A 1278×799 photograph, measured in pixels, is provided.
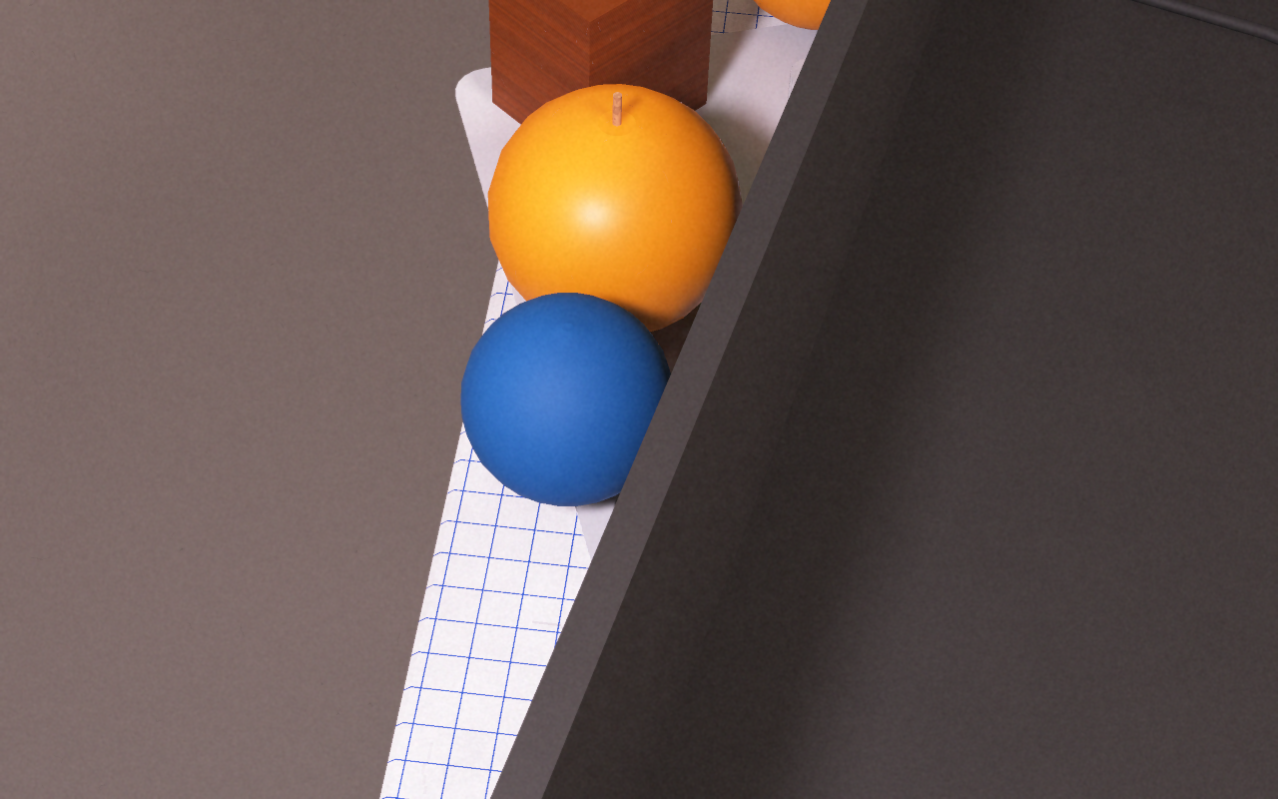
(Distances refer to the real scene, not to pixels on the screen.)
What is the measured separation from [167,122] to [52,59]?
14.1 centimetres

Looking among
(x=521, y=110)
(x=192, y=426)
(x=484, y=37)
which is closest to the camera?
(x=521, y=110)

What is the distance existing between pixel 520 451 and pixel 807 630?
0.290 ft

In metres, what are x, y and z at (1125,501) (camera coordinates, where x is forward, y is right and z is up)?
(0.587, 0.134, -0.028)

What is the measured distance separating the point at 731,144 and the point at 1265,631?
0.230 meters

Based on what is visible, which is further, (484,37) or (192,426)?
(484,37)

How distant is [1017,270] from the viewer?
0.644 metres

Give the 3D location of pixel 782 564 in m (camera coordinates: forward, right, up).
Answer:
(0.571, 0.038, -0.044)

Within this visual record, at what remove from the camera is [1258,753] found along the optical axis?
0.536 m

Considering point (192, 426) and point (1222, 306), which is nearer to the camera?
point (1222, 306)

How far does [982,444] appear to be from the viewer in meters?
0.599

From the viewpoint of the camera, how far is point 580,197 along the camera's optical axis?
1.892 feet

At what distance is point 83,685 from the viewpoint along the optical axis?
1.496 m

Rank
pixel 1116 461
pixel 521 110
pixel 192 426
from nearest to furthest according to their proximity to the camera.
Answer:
pixel 1116 461 < pixel 521 110 < pixel 192 426

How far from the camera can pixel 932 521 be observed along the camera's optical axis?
0.581 meters

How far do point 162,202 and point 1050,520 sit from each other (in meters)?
1.347

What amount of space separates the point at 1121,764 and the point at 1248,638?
0.055 meters

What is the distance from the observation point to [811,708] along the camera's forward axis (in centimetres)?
54.2

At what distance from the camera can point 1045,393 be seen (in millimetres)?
613

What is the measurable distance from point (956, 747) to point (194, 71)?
1.514 metres

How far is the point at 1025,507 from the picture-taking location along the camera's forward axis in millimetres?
585

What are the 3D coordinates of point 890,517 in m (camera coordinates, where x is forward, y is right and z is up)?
(0.582, 0.069, -0.032)

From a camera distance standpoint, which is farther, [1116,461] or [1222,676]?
[1116,461]
